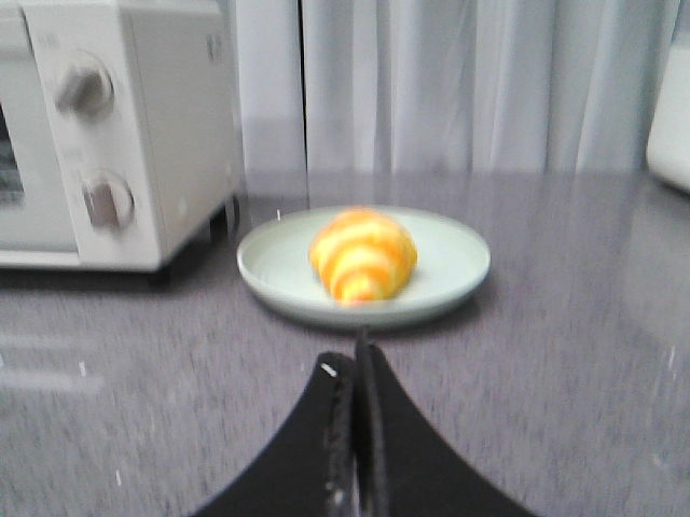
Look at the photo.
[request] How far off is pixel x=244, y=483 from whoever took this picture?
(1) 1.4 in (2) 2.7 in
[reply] 2
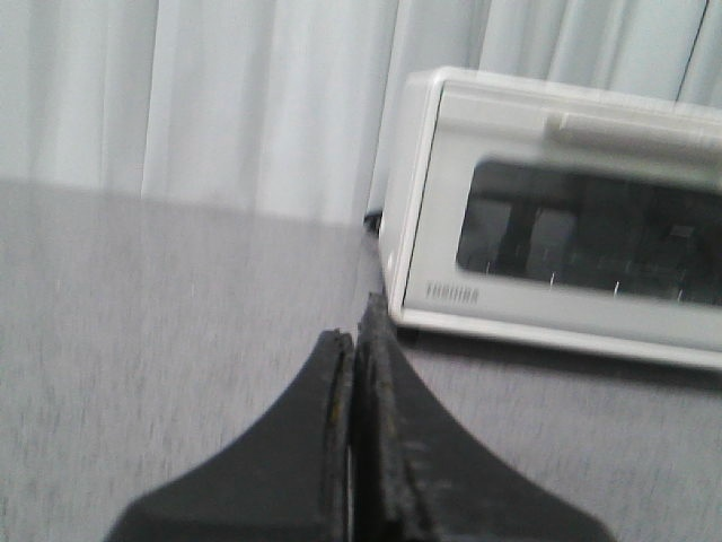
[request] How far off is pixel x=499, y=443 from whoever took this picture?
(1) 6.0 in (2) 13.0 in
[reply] 2
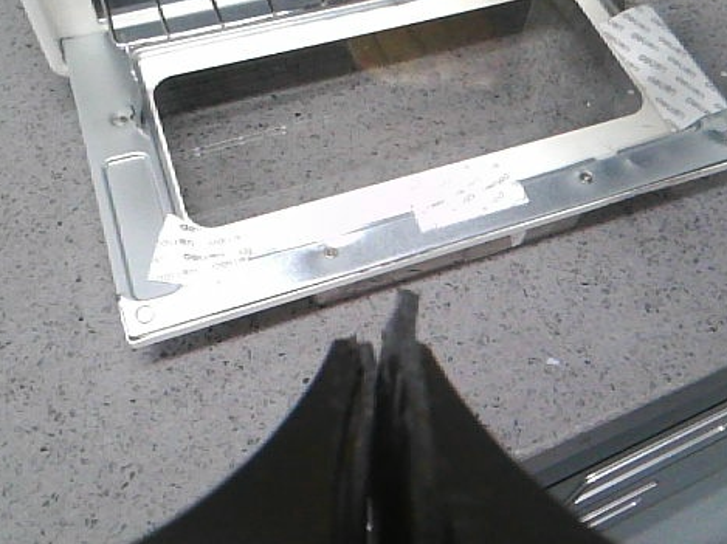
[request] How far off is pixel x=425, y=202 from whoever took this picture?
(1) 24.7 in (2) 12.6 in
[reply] 2
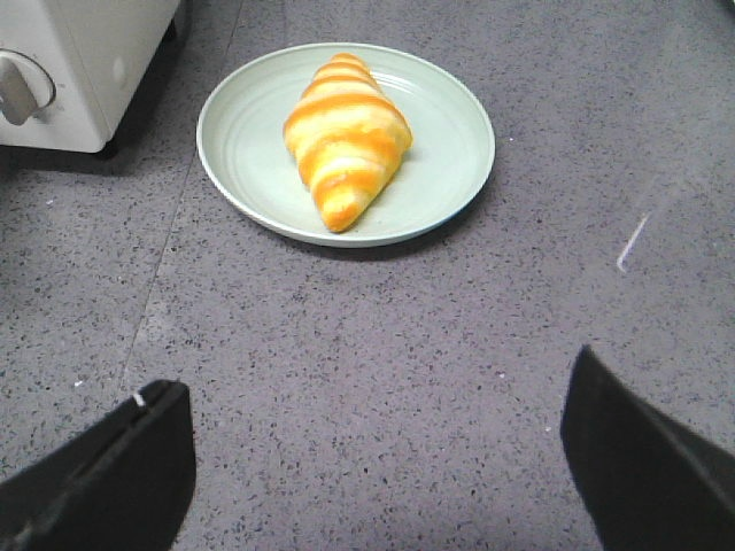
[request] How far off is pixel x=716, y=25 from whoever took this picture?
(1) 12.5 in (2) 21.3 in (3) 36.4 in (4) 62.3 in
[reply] 2
